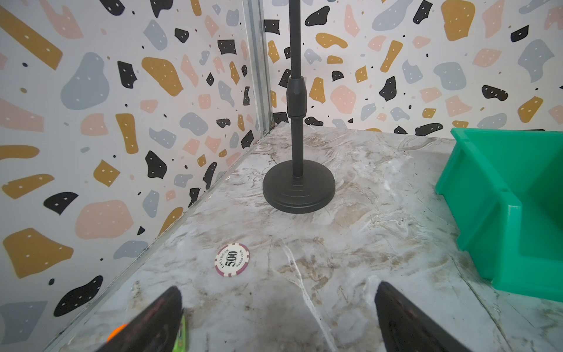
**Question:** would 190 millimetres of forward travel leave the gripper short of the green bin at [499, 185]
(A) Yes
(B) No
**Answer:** (B) No

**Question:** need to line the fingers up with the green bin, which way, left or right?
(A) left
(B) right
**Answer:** (B) right

